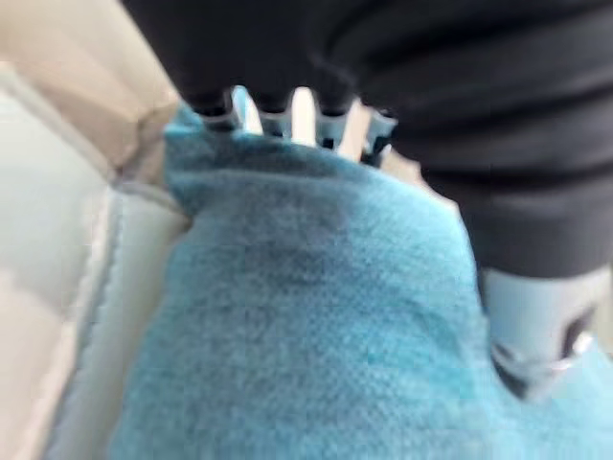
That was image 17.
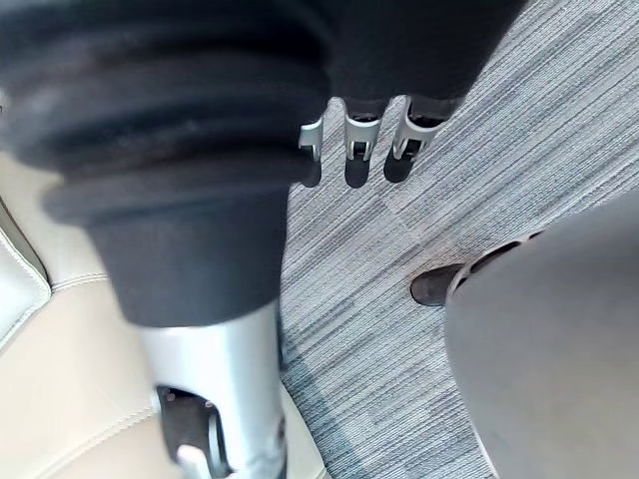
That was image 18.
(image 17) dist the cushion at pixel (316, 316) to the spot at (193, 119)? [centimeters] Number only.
9.8
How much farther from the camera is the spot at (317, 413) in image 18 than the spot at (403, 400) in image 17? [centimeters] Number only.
55.5
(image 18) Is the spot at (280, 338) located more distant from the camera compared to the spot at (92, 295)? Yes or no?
no
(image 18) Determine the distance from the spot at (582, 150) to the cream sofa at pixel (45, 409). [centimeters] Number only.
88.3
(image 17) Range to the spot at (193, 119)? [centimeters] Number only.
12.3
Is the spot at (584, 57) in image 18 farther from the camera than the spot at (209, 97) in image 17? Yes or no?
yes
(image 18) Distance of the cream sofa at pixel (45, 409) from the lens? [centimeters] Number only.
36.8
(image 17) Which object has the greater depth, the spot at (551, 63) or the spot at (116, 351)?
spot at (116, 351)
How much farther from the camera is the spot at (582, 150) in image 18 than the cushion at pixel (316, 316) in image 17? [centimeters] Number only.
42.0
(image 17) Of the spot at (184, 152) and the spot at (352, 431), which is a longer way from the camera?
spot at (184, 152)
